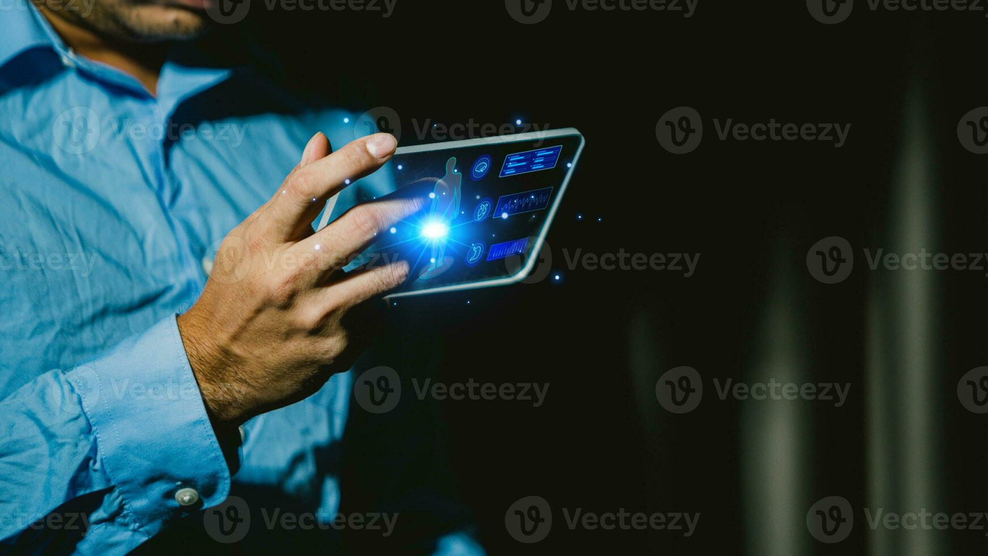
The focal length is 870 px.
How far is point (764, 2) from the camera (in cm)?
71.1
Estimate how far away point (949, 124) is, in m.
0.710
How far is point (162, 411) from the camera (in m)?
0.440
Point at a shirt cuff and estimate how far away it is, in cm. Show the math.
Position in the image: (153, 428)
Endpoints: (127, 338), (179, 517)
Apparent size = √((179 - 127)² + (517 - 338)²) = 186 px
Real size ≈ 9.4 cm
Depth = focal length · real size / apparent size = 870 · 9.4 / 186 = 44.0 cm
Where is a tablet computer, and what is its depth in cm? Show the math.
Position in the image: (480, 207)
Endpoints: (389, 297), (579, 134)
Apparent size = √((579 - 389)² + (297 - 134)²) = 250 px
Real size ≈ 13.9 cm
Depth = focal length · real size / apparent size = 870 · 13.9 / 250 = 48.4 cm
